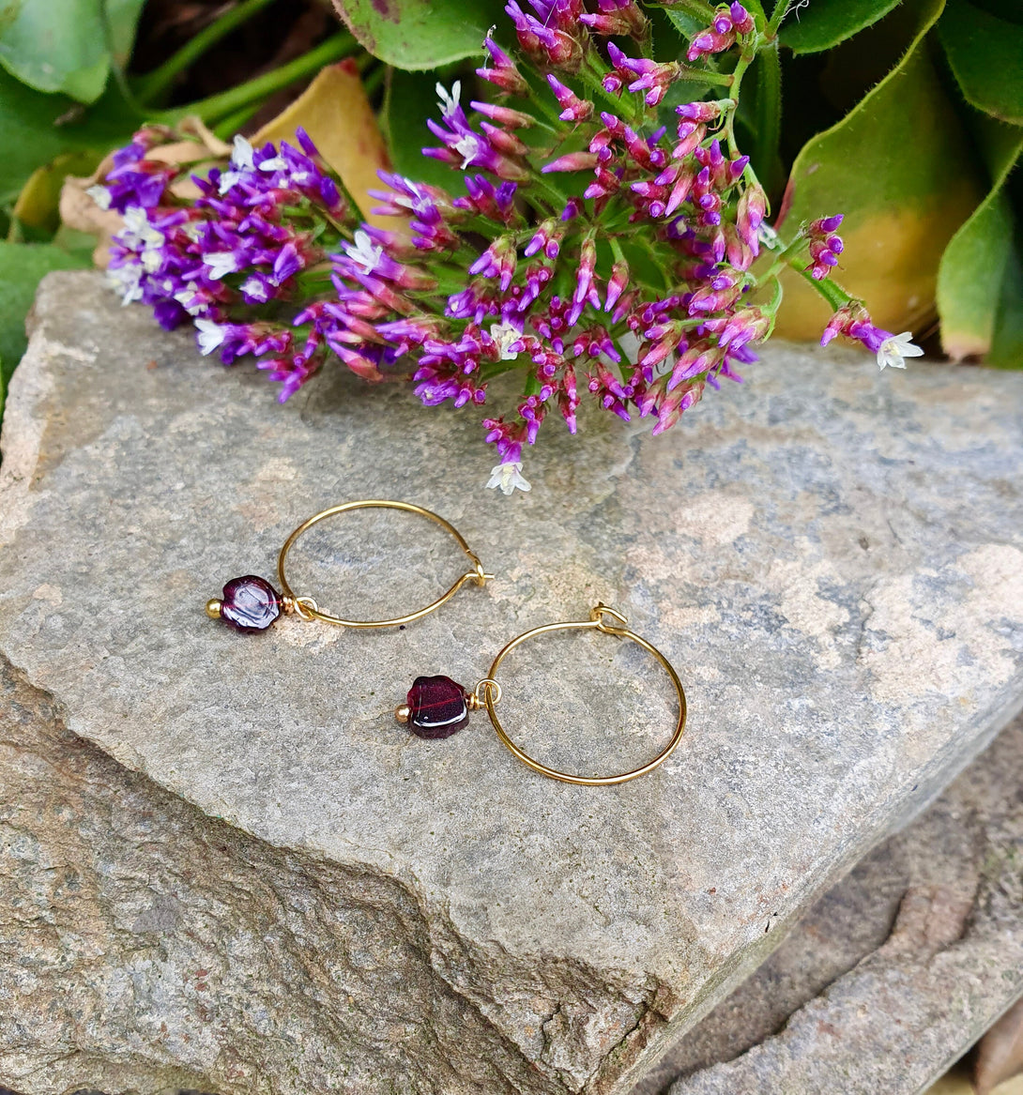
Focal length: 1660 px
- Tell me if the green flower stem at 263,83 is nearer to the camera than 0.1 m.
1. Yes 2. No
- 2.
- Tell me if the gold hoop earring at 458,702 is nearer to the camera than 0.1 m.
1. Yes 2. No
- 2.
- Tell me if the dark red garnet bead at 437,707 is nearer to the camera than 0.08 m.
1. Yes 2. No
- 2.
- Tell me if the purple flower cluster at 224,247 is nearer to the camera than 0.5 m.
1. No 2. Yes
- 2.
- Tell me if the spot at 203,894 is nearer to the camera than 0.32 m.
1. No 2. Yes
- 2.
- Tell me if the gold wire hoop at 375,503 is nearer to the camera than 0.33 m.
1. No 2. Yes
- 2.
